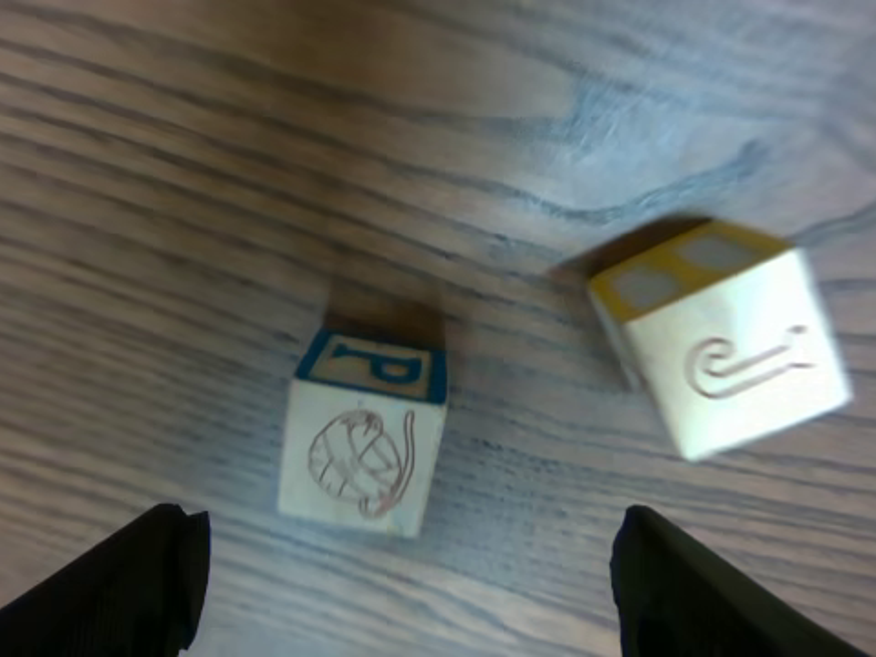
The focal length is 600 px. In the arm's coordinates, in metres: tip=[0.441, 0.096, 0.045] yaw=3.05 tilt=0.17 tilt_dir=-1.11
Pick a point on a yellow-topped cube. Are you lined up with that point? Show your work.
Yellow-topped cube: pixel (719, 347)
Where the gripper would land: (393, 476)
Gap right in the image ≈ 0.055 m
Gap up in the image ≈ 0.028 m
Image right, in the arm's axes = (cos(yaw), sin(yaw)) = (cos(3.05), sin(3.05)) = (-0.996, 0.091)
Image up, in the arm's axes = (-sin(yaw), cos(yaw)) = (-0.091, -0.996)
Move = gap right · image right + gap up · image up = 0.055 · (-0.996, 0.091) + 0.028 · (-0.091, -0.996) = (-0.057, -0.023) m
Target = tip + move = (0.441, 0.096) + (-0.057, -0.023) = (0.384, 0.073) m
Length of the move = √((-0.057)² + (-0.023)²) = 0.061 m
Lined up (within 0.02 m)? 0.061 ≥ 0.02, so no
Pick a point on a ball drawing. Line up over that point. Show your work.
Ball drawing: pixel (365, 438)
Where the gripper would land: (393, 476)
Gap right in the image ≈ -0.005 m
Gap up in the image ≈ 0.008 m
Image right, in the arm's axes = (cos(yaw), sin(yaw)) = (cos(3.05), sin(3.05)) = (-0.996, 0.091)
Image up, in the arm's axes = (-sin(yaw), cos(yaw)) = (-0.091, -0.996)
Move = gap right · image right + gap up · image up = -0.005 · (-0.996, 0.091) + 0.008 · (-0.091, -0.996) = (0.004, -0.008) m
Target = tip + move = (0.441, 0.096) + (0.004, -0.008) = (0.445, 0.088) m
Length of the move = √(0.004² + (-0.008)²) = 0.009 m
Lined up before the move (within 0.02 m)? 0.009 < 0.02, so yes
